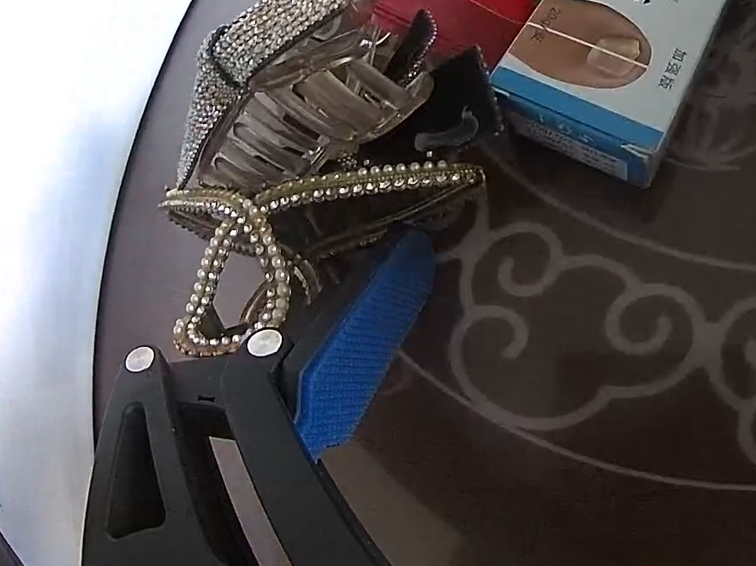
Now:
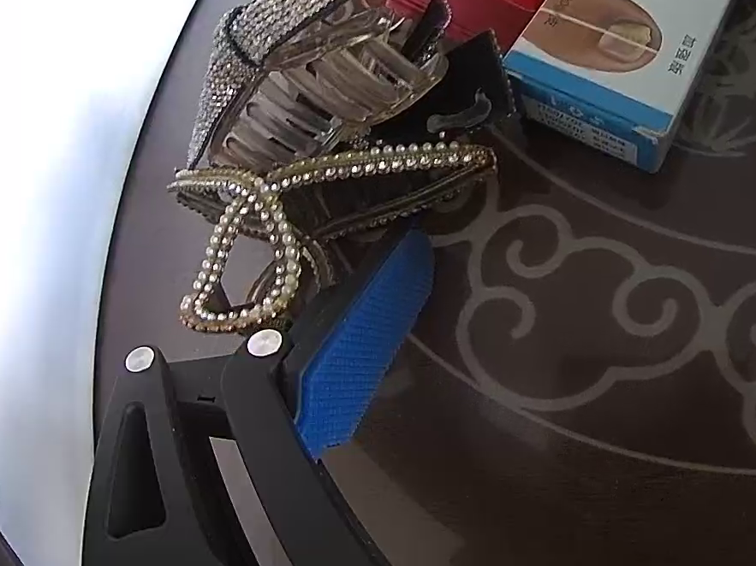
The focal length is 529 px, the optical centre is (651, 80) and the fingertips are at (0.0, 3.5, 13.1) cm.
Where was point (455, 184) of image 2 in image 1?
[445, 202]
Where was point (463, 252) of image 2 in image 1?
[454, 270]
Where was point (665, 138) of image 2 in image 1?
[656, 155]
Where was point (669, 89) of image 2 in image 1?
[660, 104]
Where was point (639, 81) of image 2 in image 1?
[628, 97]
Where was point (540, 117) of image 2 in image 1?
[529, 133]
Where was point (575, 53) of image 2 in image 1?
[563, 69]
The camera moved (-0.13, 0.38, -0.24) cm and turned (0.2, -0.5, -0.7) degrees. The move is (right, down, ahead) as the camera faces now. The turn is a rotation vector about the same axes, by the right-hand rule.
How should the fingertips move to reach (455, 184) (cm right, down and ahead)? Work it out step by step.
In image 1: (445, 202)
Lens distortion: too large to triangulate
Depth by eye ≈ 11.4 cm
Right of the camera ≈ -4.5 cm
Down from the camera ≈ 2.4 cm
From the fingertips = (right, down, depth) − fingertips = (-4.5, 2.4, 11.4) − (0.0, 3.5, 13.1) = (-4.5, -1.1, -1.7) cm
Would closing now pinch that exact spot? maybe
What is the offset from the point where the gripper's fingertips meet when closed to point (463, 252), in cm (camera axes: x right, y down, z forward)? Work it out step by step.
In image 1: (454, 270)
Lens distortion: too large to triangulate
Depth by eye ≈ 11.4 cm
Right of the camera ≈ -4.4 cm
Down from the camera ≈ 4.0 cm
From the fingertips = (right, down, depth) − fingertips = (-4.4, 4.0, 11.4) − (0.0, 3.5, 13.1) = (-4.4, 0.5, -1.7) cm
Would closing now pinch that exact spot? maybe
